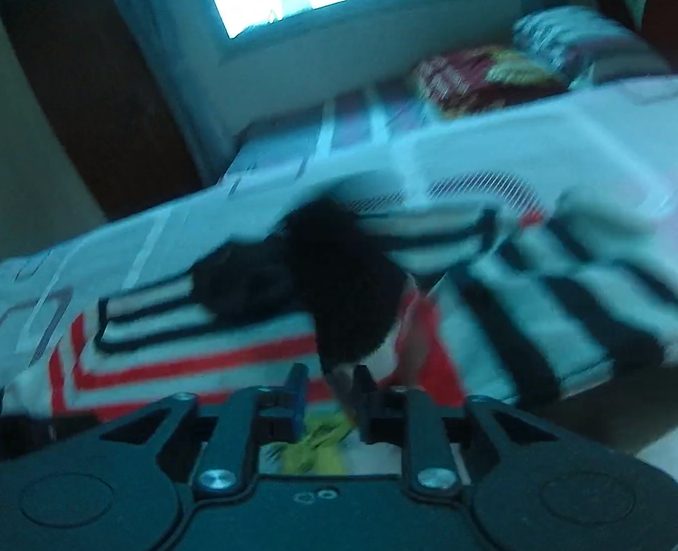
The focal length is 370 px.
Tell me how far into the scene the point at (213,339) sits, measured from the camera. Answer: The camera is 0.277 m from the point at (213,339).
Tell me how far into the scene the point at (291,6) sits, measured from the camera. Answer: The camera is 1.563 m from the point at (291,6).
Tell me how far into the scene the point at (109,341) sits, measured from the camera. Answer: The camera is 0.311 m from the point at (109,341).
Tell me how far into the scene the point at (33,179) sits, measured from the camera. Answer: The camera is 1.579 m from the point at (33,179).
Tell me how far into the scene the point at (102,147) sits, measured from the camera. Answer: The camera is 1.799 m from the point at (102,147).
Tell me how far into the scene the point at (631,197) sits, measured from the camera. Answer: The camera is 0.249 m from the point at (631,197).
